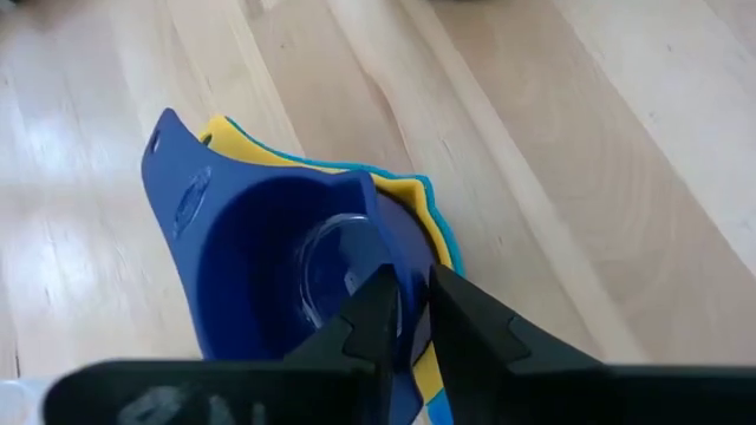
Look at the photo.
From the end effector fingertips to the dark blue measuring cup @ 281,234 it is 0.050 m.
